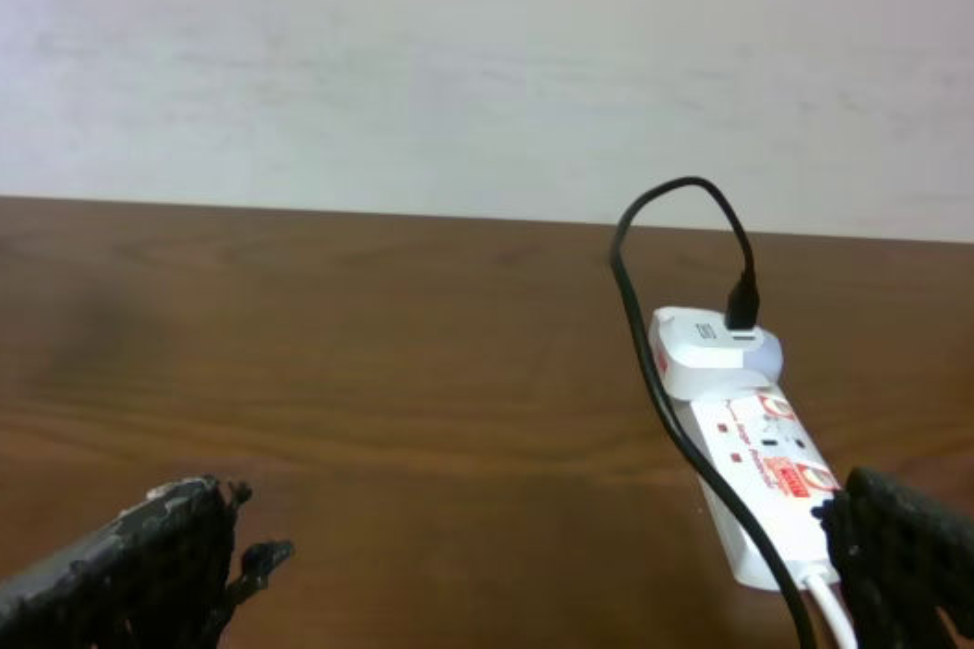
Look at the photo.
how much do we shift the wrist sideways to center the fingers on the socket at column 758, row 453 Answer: 12.1 centimeters right
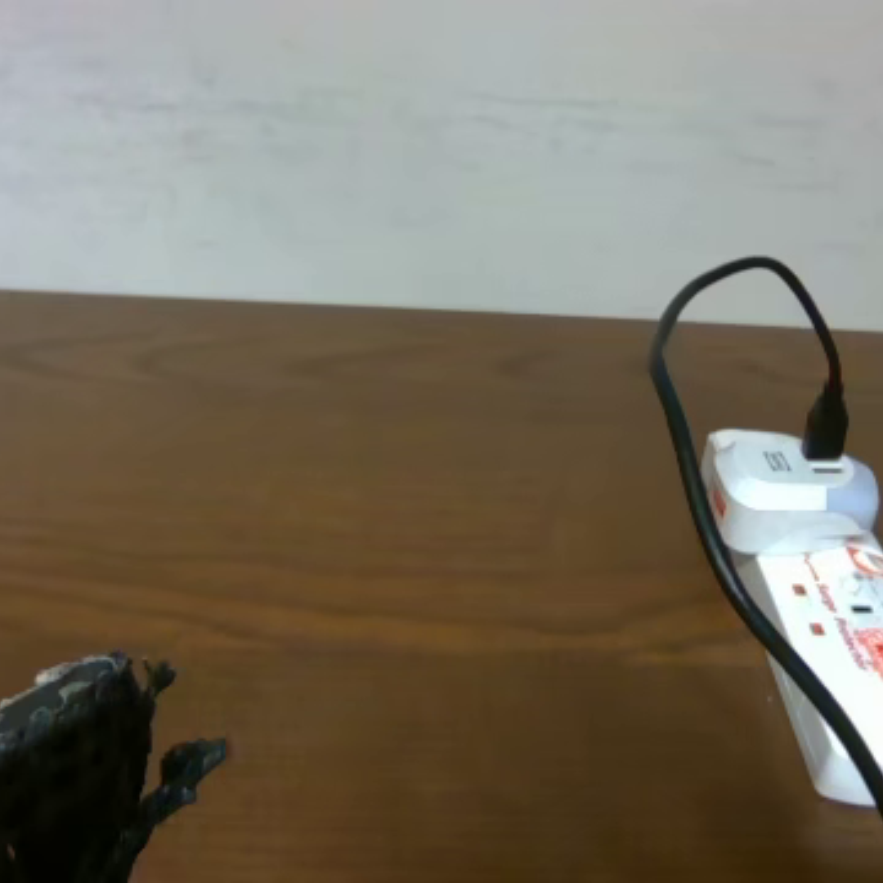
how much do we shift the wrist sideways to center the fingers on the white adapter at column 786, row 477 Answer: 10.5 centimeters right
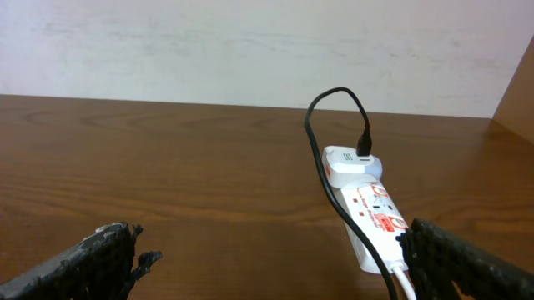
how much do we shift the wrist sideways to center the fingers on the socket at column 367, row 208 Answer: 11.8 centimeters right
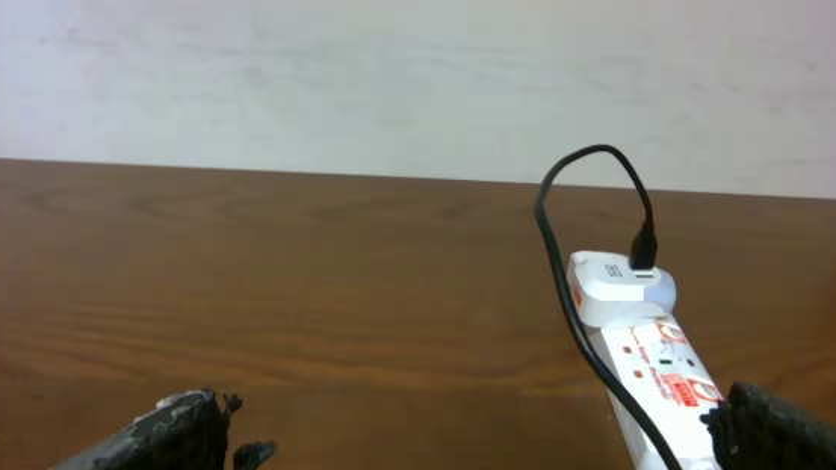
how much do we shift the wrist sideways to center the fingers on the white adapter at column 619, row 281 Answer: 10.5 centimeters right
